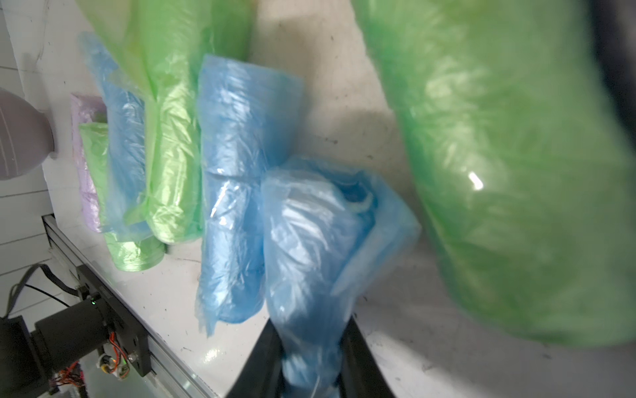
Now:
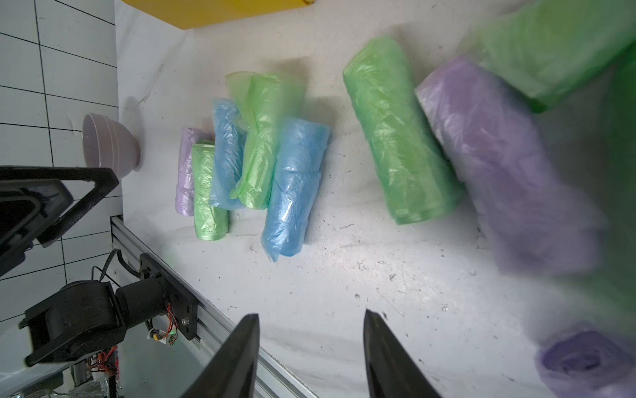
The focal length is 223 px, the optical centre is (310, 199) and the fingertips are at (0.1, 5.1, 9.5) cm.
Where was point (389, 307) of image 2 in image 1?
out of view
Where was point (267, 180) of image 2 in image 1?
[192, 191]
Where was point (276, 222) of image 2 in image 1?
[209, 269]
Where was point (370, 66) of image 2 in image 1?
out of view
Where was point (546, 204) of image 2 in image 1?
out of view
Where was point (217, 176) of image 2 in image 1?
[115, 180]
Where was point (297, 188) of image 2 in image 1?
[234, 210]
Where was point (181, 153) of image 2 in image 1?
[74, 138]
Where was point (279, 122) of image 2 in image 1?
[191, 72]
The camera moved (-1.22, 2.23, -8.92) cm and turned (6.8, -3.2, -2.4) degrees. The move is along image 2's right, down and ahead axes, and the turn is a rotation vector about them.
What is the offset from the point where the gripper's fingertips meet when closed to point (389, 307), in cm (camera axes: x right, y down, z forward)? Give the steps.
Same point in image 1: out of view, so can't triangulate
Depth ≈ 17.0 cm
Right of the camera ≈ 6.0 cm
Down from the camera ≈ 7.7 cm
From the fingertips = (right, down, depth) − fingertips = (6.0, 7.7, 17.0) − (0.1, 5.1, 9.5) = (5.9, 2.6, 7.5) cm
Between the fingers? no
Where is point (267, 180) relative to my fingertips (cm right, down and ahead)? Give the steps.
Same point in image 1: (192, 191)
Lens distortion: small
Without the rotation = (192, 191) rotated by (-6.8, 3.2, 2.4) degrees = (207, 213)
Shift in x = 207 − 267 = -60 px
Pixels from centre = 207 − 310 = -103 px
Depth = (focal length × move right − pixels from centre × move ahead) ÷ shift = (223 × (-1.22) − (-103) × (-8.92)) ÷ (-60) = (-272.06 − 918.76) ÷ (-60) = -1190.82 ÷ (-60) = 19.8 cm
Right of the camera ≈ -3.8 cm
Down from the camera ≈ -1.5 cm
From the fingertips = (right, down, depth) − fingertips = (-3.8, -1.5, 19.8) − (0.1, 5.1, 9.5) = (-3.9, -6.6, 10.3) cm
Between the fingers? no
